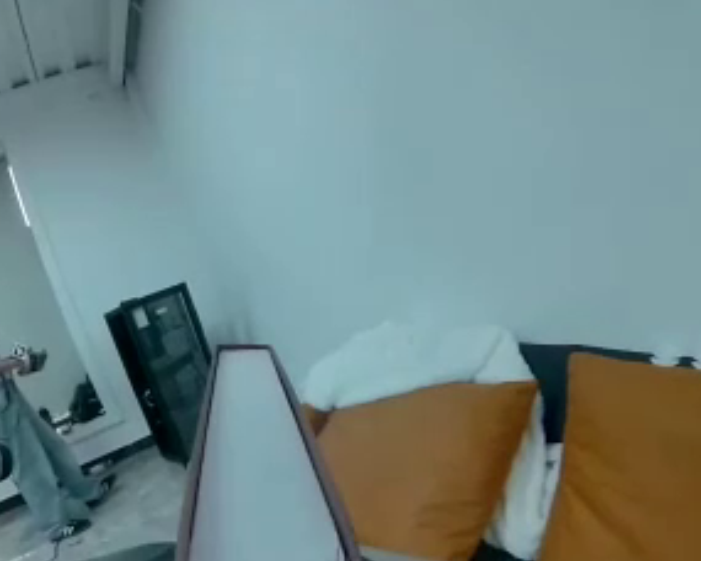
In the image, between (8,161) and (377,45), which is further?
(8,161)

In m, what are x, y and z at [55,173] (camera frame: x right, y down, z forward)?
(-2.005, -0.870, 2.142)

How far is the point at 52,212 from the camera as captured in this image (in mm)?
2111

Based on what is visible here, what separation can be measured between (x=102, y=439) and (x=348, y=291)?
2220 millimetres

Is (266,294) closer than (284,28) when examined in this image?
No

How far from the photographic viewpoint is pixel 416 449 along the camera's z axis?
62.5cm

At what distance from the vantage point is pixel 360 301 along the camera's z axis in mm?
1174

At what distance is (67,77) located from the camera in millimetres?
2219

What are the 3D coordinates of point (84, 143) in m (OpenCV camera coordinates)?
(-1.833, -1.089, 2.270)

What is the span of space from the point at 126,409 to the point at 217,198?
1.648 meters

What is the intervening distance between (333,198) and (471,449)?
0.797m

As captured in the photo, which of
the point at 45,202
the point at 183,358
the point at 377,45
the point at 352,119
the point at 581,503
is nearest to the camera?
the point at 581,503

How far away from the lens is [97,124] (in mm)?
2329

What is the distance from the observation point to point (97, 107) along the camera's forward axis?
2.334 meters

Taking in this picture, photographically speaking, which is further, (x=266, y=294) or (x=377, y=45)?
(x=266, y=294)

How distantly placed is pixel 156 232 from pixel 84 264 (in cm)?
55.9

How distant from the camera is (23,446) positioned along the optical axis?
1403 millimetres

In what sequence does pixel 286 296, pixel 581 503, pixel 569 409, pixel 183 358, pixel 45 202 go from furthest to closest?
pixel 45 202
pixel 183 358
pixel 286 296
pixel 569 409
pixel 581 503

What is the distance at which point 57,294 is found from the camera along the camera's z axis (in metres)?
2.069

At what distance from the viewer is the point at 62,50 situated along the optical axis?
197.0 centimetres

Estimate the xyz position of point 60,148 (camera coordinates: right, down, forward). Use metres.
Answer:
(-1.985, -1.059, 2.173)

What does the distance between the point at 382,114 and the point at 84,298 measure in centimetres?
232.0

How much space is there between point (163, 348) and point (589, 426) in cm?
187.7
